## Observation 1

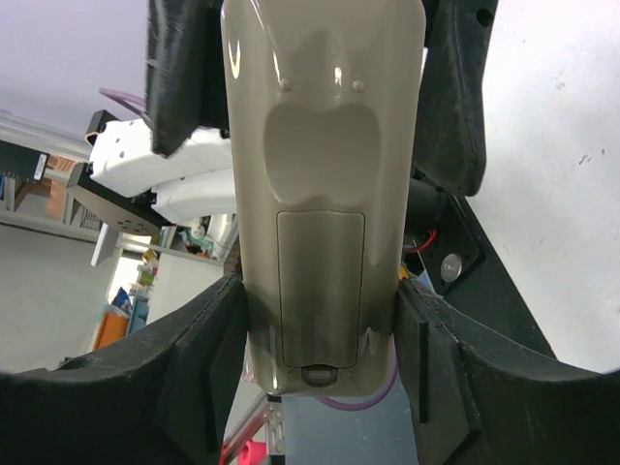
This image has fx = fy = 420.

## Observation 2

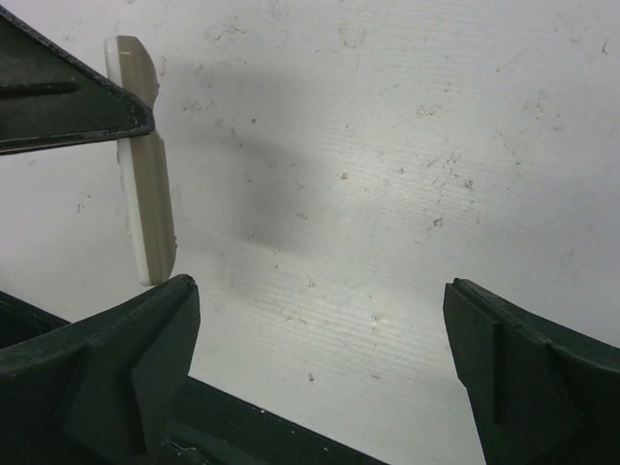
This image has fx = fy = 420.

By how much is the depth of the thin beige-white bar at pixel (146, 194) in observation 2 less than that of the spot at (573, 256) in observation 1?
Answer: 3.7 in
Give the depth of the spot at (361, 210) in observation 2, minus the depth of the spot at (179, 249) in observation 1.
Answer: -110.7 in
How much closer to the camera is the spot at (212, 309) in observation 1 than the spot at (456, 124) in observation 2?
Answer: 7.3 in
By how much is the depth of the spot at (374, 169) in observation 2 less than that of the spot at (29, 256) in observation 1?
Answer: 96.1 in
